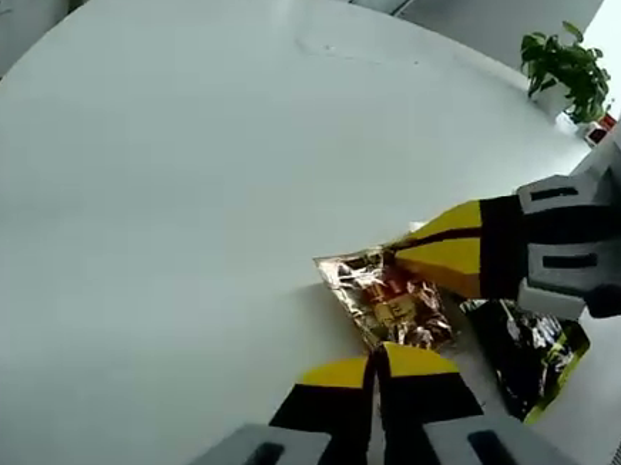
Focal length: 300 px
Question: Who's closer to the camera, the spot at (164, 140) or the spot at (416, 147)?
Answer: The spot at (164, 140) is nearer.

Question: Let me know the depth of the spot at (533, 123).
Answer: About 52.1 cm from the camera.

Question: How far away from the viewer does the spot at (470, 250) sit?
Answer: Approximately 12.5 cm.

